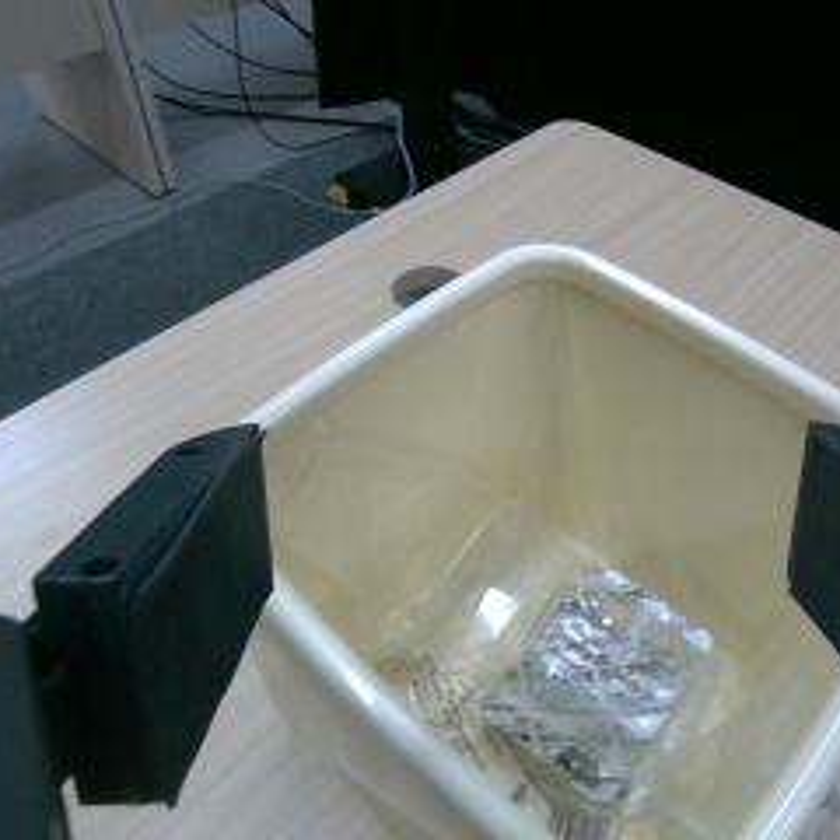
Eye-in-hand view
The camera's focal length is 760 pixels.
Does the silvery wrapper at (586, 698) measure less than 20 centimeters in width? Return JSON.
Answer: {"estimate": true}
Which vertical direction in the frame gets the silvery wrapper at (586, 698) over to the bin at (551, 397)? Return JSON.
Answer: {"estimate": "up"}
